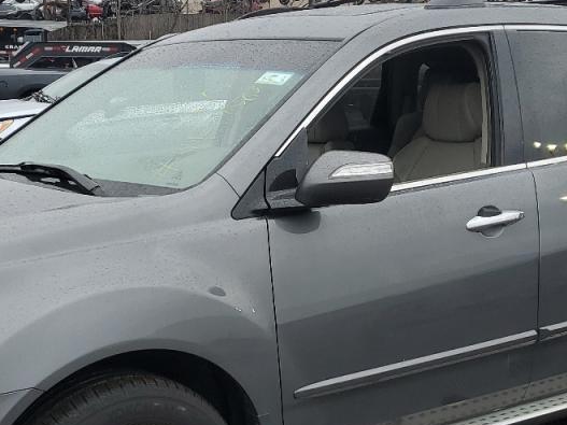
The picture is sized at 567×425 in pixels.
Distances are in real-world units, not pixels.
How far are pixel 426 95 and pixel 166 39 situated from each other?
1.19 m

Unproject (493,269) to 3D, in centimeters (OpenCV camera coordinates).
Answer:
(72, 20, 382)

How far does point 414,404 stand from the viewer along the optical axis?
3.70 metres

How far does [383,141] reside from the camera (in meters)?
4.41

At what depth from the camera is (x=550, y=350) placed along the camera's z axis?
4.07m

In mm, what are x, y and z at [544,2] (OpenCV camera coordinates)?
(1071, -856, 4639)

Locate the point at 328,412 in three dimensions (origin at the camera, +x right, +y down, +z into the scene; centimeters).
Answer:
(14, 64, 347)

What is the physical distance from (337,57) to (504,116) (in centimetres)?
73

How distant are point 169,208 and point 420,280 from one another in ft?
2.94

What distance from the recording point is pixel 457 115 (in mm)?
4181

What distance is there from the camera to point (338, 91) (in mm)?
3682

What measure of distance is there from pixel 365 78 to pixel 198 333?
123 centimetres

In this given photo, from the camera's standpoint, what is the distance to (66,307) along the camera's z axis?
114 inches

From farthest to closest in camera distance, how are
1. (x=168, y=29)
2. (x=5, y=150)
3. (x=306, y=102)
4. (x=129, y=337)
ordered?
(x=168, y=29), (x=5, y=150), (x=306, y=102), (x=129, y=337)

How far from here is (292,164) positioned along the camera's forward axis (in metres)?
3.48

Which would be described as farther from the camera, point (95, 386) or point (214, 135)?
point (214, 135)

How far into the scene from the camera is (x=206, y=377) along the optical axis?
3274 millimetres

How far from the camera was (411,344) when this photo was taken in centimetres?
362

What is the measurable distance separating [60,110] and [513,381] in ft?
6.74

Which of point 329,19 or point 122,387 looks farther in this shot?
point 329,19

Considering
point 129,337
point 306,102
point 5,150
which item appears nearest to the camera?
point 129,337

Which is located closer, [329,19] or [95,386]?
[95,386]

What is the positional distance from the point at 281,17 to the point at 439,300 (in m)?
1.39
